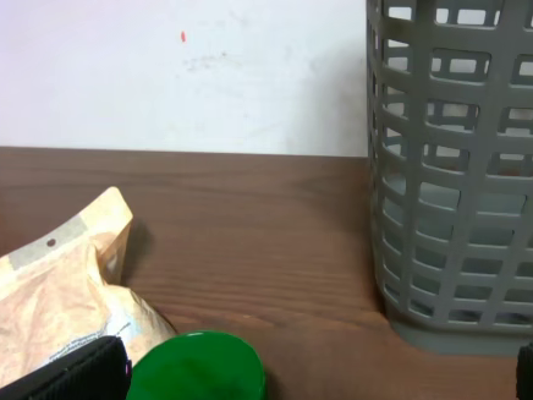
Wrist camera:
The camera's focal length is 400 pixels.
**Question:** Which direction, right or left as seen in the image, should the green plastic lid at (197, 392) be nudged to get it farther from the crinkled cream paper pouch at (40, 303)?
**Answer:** right

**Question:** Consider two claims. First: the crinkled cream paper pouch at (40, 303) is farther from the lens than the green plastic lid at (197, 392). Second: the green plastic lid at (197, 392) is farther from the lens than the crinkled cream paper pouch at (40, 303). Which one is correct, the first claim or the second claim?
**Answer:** the first claim

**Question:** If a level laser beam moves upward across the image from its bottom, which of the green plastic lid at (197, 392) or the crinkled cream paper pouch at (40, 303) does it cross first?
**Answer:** the green plastic lid

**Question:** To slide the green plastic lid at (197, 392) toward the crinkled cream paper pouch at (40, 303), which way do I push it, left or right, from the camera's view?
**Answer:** left

